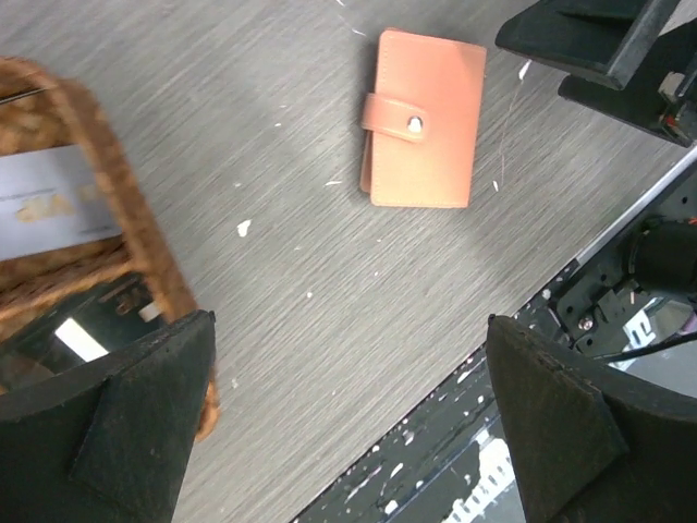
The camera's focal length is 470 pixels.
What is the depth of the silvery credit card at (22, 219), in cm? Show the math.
Actual span ~ 5.4 cm
Endpoints: (8, 156), (30, 254)
Span in pixels = sqrt((30 - 8)**2 + (254 - 156)**2) = 100 px
Depth = focal length * actual span / span in pixels = 470 * 5.4 / 100 = 25.4 cm
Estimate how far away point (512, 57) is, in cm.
33.1
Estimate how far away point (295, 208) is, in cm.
30.7
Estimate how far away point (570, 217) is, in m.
0.376
